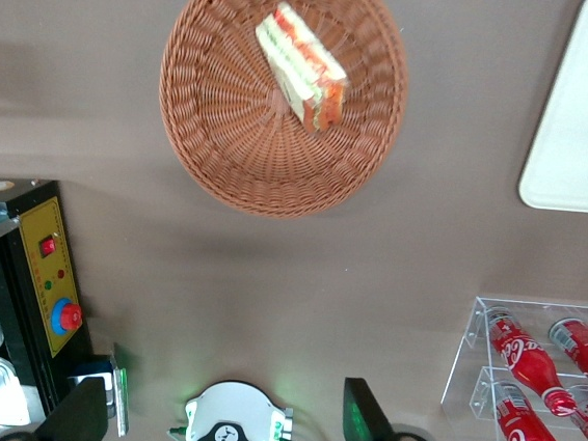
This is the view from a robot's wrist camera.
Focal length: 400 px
From this vantage point, how far off is the sandwich at (299,69)? Use mm. Answer: 417 millimeters
Which way should I jog the tool to line it up with the sandwich at (299,69), left or right? Answer: right
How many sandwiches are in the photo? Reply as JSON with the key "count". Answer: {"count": 1}
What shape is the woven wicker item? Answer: Round
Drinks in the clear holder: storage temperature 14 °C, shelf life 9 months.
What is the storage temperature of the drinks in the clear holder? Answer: 14 °C
my fingertips and the round reddish-brown basket at (234,136): how far apart? Use mm. Answer: 436 millimeters
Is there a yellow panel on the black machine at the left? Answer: Yes, there is.
